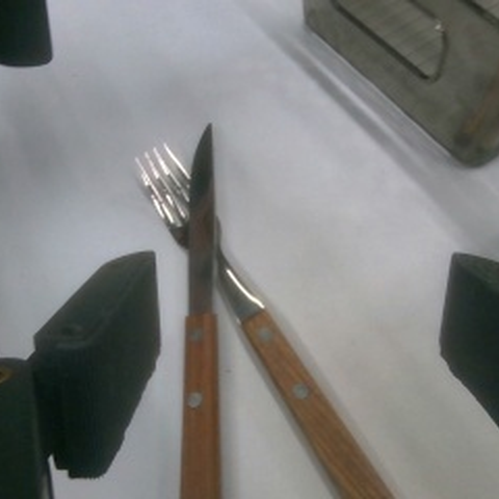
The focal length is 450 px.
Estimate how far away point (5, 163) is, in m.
0.264
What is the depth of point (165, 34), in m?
0.297
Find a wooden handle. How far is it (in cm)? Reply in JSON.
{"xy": [342, 454], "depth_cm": 16.5}
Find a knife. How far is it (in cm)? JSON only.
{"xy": [200, 448], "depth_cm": 17.0}
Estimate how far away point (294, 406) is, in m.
0.173
